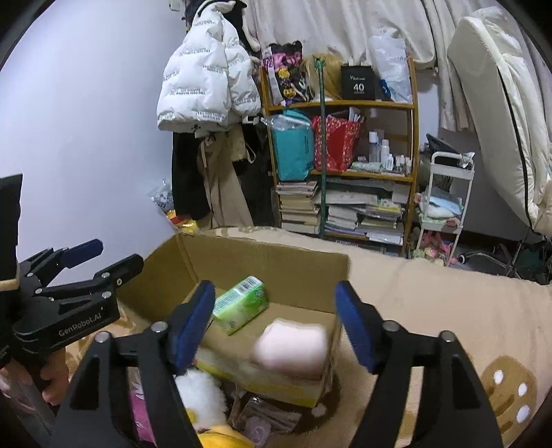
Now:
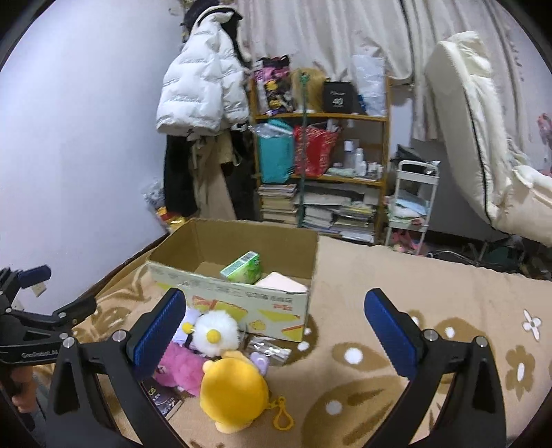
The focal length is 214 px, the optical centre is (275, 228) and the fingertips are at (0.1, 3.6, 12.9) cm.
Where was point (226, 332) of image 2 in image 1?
[205, 408]
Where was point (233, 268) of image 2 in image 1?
[225, 302]
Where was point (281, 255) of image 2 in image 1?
[292, 281]
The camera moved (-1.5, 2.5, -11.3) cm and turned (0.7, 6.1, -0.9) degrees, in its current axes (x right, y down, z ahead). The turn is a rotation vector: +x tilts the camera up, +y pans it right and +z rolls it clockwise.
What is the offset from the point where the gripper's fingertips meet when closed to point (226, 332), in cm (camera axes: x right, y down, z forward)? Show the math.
Same point in image 1: (205, 408)
Lens distortion: too large to triangulate
Depth ≈ 22.2 cm
Right of the camera ≈ -5.6 cm
Down from the camera ≈ 12.1 cm
From the fingertips = (right, down, depth) − fingertips = (-5.6, 12.1, 22.2) − (0.1, 3.6, 12.9) = (-5.7, 8.5, 9.3) cm
If I closed now, would that point be between the fingertips? no
